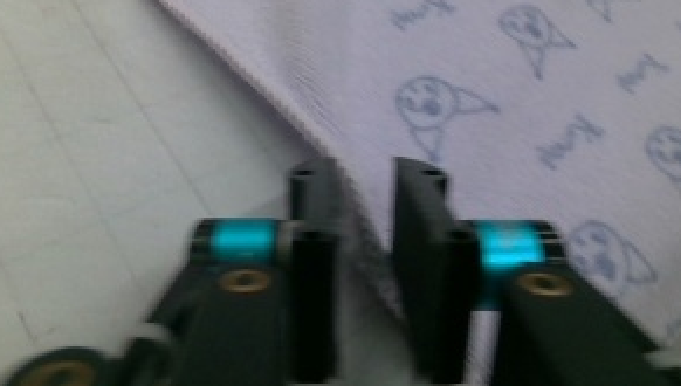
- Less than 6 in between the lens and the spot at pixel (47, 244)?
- Yes
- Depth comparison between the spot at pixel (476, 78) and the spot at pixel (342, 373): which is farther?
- The spot at pixel (476, 78)
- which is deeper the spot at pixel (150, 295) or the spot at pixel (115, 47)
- The spot at pixel (115, 47)
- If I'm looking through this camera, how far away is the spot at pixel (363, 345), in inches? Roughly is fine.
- Approx. 4 in
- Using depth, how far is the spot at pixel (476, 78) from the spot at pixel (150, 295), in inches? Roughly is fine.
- Approx. 4 in
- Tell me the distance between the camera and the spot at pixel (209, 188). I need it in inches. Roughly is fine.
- Approx. 4 in
